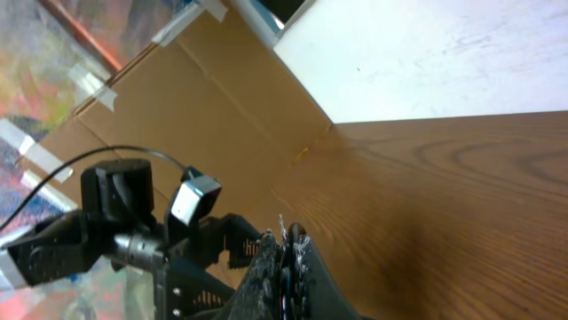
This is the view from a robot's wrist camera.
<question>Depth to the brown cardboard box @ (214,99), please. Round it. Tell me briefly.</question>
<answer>Roughly 96 centimeters from the viewpoint.</answer>
